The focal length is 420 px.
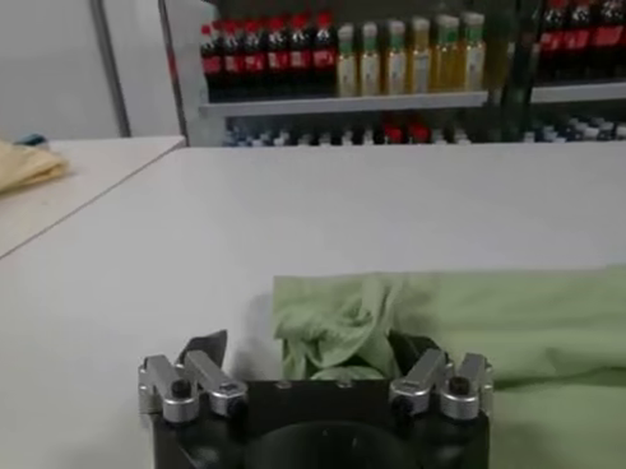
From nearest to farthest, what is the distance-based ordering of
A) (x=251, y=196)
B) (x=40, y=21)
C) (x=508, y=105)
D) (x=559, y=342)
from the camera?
(x=559, y=342) < (x=251, y=196) < (x=508, y=105) < (x=40, y=21)

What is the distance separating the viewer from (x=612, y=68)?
1.224m

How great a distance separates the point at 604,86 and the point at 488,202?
109.5cm

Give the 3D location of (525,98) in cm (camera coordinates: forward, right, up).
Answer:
(117.3, 57.6, 36.8)

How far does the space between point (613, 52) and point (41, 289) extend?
1.477m

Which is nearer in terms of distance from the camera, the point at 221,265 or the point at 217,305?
the point at 217,305

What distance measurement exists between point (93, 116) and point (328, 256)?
223.5 cm

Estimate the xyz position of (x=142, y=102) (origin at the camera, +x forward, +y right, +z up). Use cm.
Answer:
(206.2, -86.6, 66.7)

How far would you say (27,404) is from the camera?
0.196 m

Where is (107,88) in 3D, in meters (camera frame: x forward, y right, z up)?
(2.044, -1.038, 0.737)

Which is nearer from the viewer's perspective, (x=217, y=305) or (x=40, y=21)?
(x=217, y=305)

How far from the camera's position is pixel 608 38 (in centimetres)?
119.1

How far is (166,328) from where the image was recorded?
247 mm

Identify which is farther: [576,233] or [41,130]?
[41,130]

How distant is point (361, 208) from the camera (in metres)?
0.397

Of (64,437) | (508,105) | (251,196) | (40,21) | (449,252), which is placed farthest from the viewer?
(40,21)

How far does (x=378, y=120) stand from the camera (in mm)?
1535

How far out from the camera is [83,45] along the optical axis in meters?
1.958

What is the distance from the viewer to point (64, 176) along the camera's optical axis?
0.534 metres

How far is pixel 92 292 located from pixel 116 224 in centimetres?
11.7

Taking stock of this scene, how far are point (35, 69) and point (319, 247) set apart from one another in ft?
7.790

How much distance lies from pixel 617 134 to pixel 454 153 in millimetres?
1056

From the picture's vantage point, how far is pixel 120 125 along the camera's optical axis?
6.935 ft
